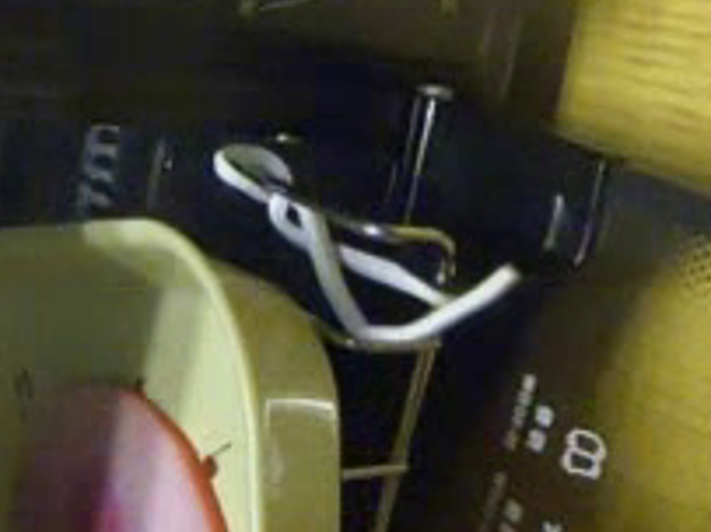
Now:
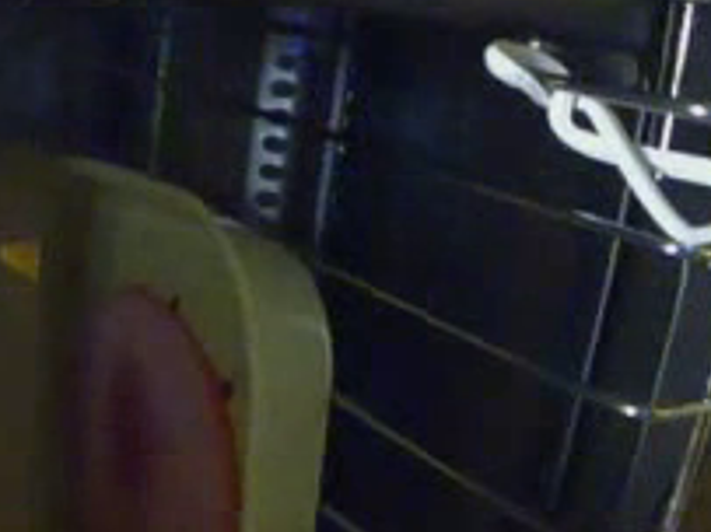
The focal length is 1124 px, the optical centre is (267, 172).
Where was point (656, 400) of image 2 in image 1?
[348, 460]
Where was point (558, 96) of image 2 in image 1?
[275, 197]
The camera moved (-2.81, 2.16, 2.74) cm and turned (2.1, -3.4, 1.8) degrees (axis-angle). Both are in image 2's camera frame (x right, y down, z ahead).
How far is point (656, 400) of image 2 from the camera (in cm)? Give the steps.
Same point in image 1: (348, 460)
Lens distortion: too large to triangulate
Depth ≈ 14.6 cm
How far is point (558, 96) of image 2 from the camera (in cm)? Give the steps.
Same point in image 1: (275, 197)
Lens distortion: too large to triangulate
Depth ≈ 14.5 cm
